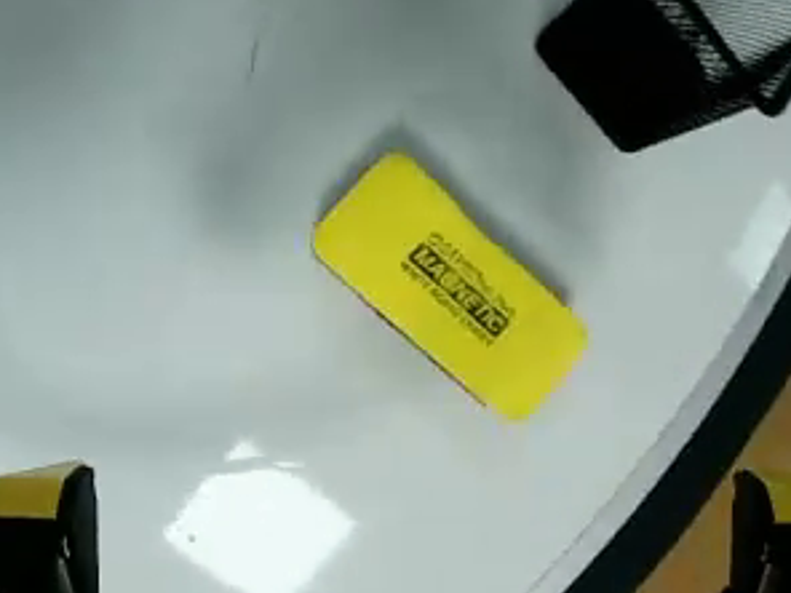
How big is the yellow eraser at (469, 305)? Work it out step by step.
True span ~ 10.7 cm
Edge pixels: (349, 194), (555, 384)
Apparent span = sqrt((555 - 349)**2 + (384 - 194)**2) = 280 px
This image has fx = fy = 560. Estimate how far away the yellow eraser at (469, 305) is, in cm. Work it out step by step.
Distance = focal length * true span / apparent span = 560 * 10.7 / 280 = 21.4 cm
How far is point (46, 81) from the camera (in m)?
0.207
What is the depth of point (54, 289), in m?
0.204
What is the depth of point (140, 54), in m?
0.215
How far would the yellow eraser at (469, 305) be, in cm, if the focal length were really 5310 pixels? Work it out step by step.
Distance = focal length * true span / apparent span = 5310 * 10.7 / 280 = 202.9 cm
